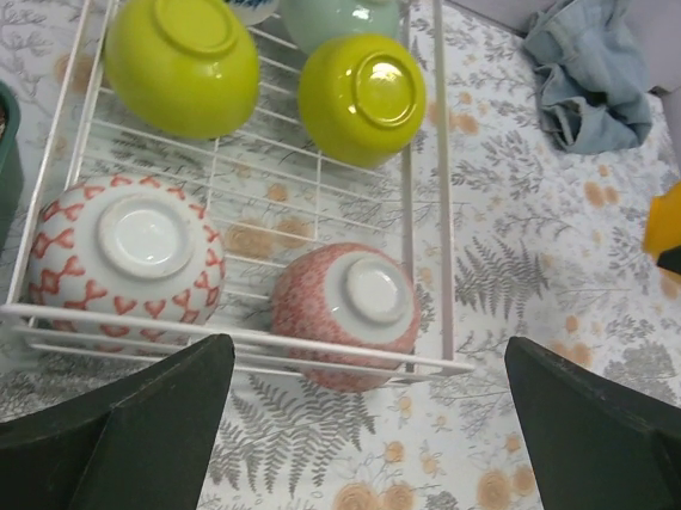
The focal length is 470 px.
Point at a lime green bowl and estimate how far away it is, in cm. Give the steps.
Location: (179, 56)
Endpoints: (105, 69), (258, 69)
Size in pixels = 258 - 105 = 153 px
Physical size ~ 10.4 cm
Depth = focal length * physical size / size in pixels = 470 * 10.4 / 153 = 31.9 cm
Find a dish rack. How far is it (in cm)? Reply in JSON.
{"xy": [280, 202], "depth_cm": 42.0}
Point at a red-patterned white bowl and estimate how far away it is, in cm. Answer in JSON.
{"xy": [343, 293], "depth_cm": 31.0}
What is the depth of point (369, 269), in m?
0.321
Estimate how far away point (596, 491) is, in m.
0.091
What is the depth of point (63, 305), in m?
0.246
